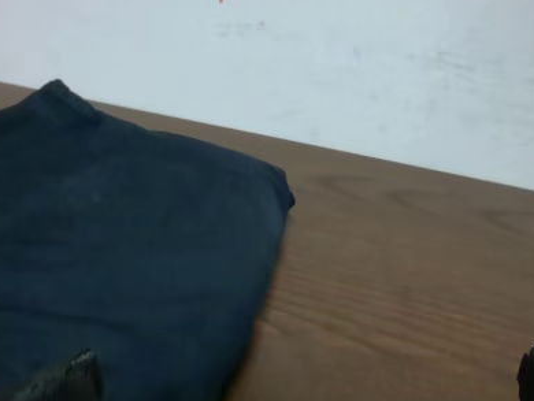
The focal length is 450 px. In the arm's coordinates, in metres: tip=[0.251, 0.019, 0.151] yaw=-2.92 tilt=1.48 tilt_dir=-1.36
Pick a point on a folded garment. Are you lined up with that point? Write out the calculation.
Folded garment: at (77, 251)
Spot straight below the gripper: below the picture
Offset right in the picture ≈ -0.121 m
Offset up in the picture ≈ 0.144 m
Picture right, in the arm's axes = (cos(yaw), sin(yaw)) = (cos(-2.92), sin(-2.92)) = (-0.976, -0.220)
Picture up, in the arm's axes = (-sin(yaw), cos(yaw)) = (0.220, -0.976)
Move = offset right × picture right + offset up × picture up = -0.121 × (-0.976, -0.220) + 0.144 × (0.220, -0.976) = (0.150, -0.114) m
Goal = tip + move = (0.251, 0.019) + (0.150, -0.114) = (0.401, -0.095) m
Distance to move = √(0.150² + (-0.114)²) = 0.188 m
Lined up (within 0.02 m)? 0.188 ≥ 0.02, so no
